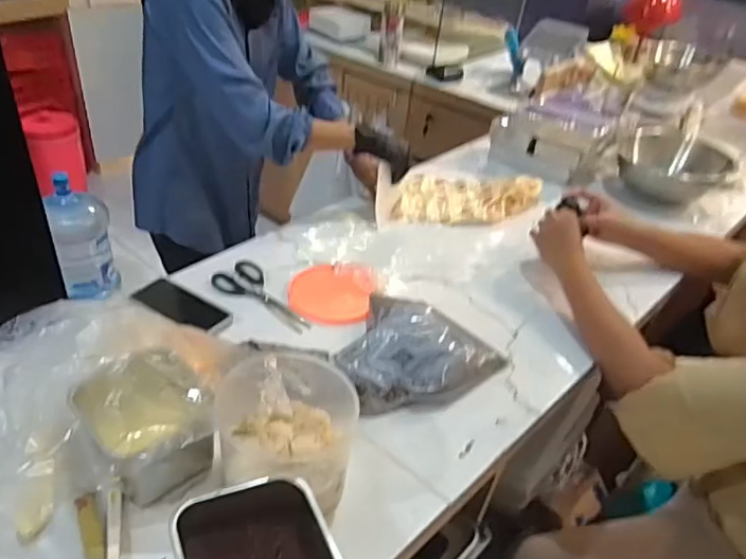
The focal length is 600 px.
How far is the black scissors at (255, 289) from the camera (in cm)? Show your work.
Edge pixels: (211, 276), (309, 325)
Physical size across the line of sight ~ 18.2 cm
Size in pixels = sqrt((309 - 211)**2 + (325 - 276)**2) = 110 px
Distance from the camera = focal length * physical size / size in pixels = 600 * 18.2 / 110 = 99.3 cm
